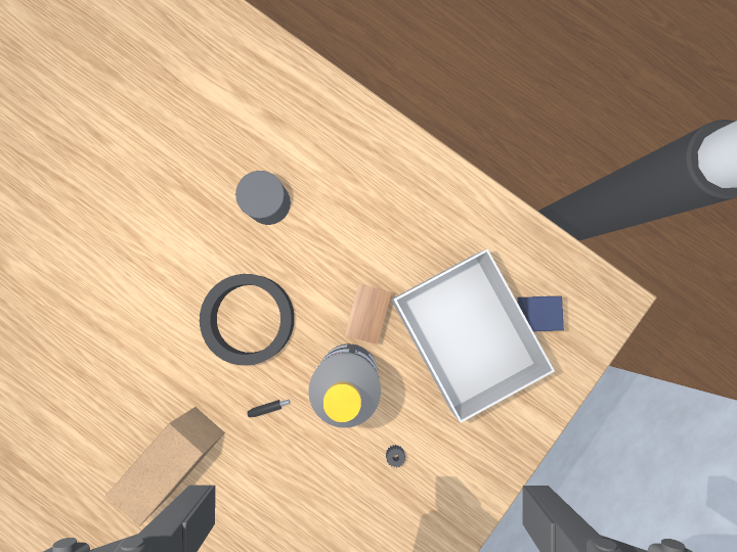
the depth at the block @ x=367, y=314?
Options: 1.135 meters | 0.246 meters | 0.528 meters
0.528 meters

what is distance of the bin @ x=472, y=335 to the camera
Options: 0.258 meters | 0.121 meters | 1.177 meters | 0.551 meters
0.551 meters

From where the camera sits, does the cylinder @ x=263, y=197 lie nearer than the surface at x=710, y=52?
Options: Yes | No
Yes

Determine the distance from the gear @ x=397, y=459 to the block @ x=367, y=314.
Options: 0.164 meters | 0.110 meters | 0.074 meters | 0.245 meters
0.164 meters

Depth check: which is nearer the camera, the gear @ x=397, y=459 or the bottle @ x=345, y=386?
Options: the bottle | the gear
the bottle

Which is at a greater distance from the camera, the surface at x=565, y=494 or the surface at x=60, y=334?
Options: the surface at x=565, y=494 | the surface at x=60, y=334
the surface at x=565, y=494

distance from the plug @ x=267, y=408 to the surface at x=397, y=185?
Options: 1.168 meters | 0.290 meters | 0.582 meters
0.290 meters

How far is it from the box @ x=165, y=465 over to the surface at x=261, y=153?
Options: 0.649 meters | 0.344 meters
0.344 meters

